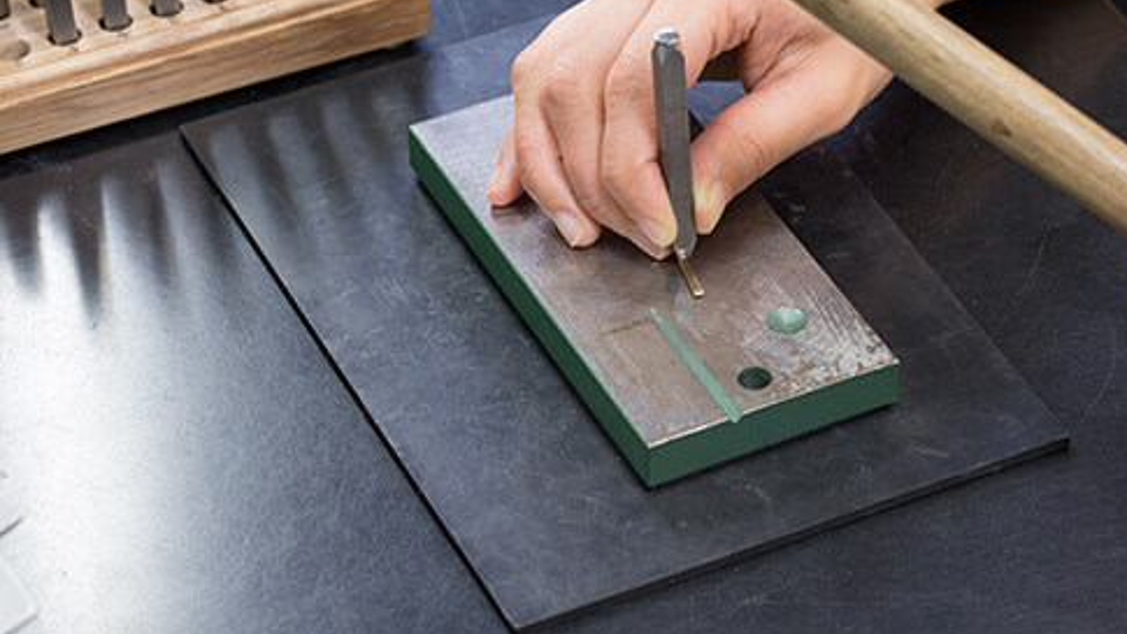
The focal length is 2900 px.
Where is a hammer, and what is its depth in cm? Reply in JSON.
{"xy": [877, 12], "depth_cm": 78.7}
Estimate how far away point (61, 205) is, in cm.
94.7
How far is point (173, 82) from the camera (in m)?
0.980
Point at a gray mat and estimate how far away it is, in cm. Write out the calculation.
Position in the image: (512, 386)
Endpoints: (184, 135), (1049, 449)
Size in the image = √((1049 - 184)² + (449 - 135)²) = 920 px
Actual size ≈ 28.2 cm
Depth = focal length · actual size / size in the image = 2900 · 28.2 / 920 = 88.9 cm
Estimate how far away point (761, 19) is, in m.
0.947
